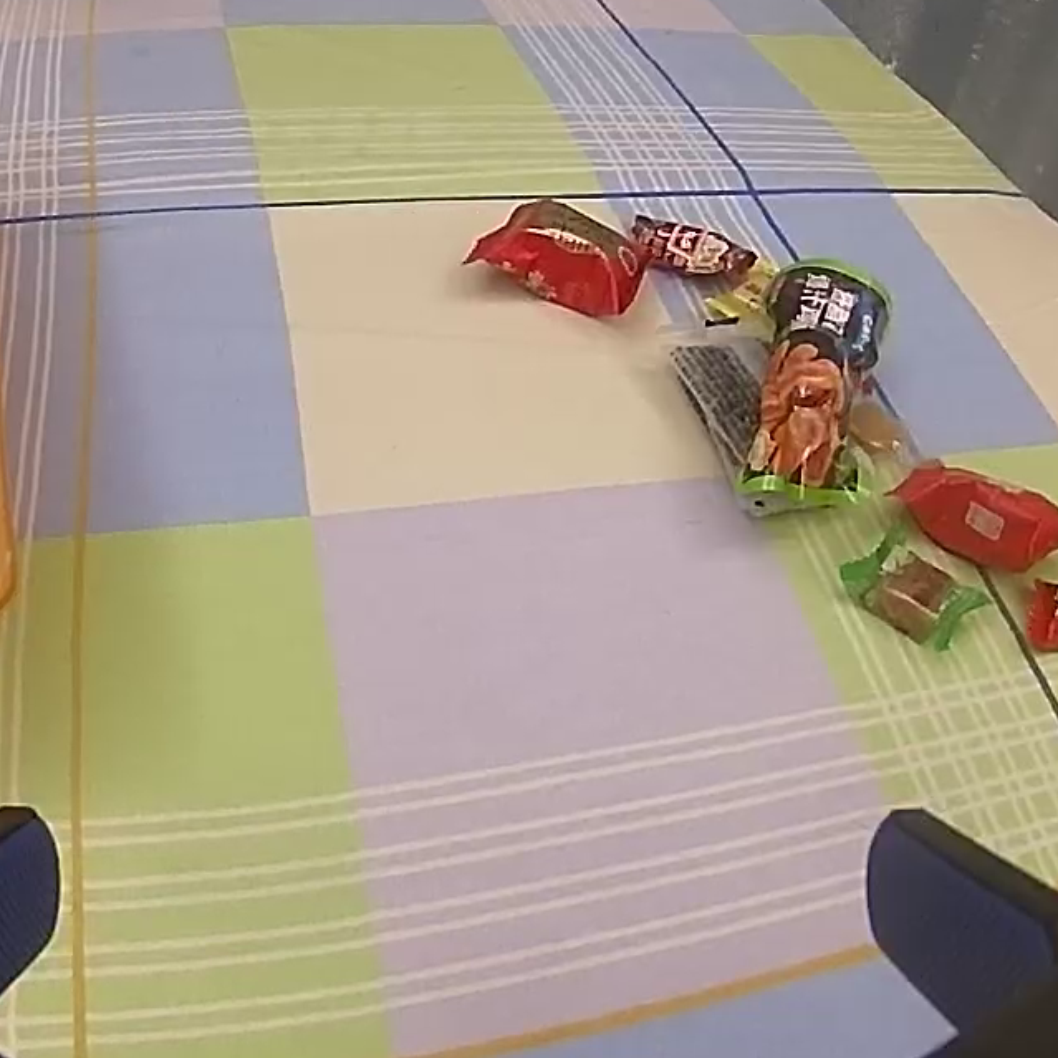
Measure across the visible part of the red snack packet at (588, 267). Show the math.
True size ≈ 5.7 cm
Edges: (501, 225), (637, 291)
Size in the image = √((637 − 501)² + (291 − 225)²) = 151 px
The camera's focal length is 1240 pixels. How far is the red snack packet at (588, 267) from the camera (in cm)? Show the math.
Distance = focal length × true size ÷ size in the image = 1240 × 5.7 ÷ 151 = 46.8 cm
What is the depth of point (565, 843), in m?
0.31
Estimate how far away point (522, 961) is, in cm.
28.9
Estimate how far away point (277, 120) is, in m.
0.55
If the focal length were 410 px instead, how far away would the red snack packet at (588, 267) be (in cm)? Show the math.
Distance = focal length × true size ÷ size in the image = 410 × 5.7 ÷ 151 = 15.5 cm
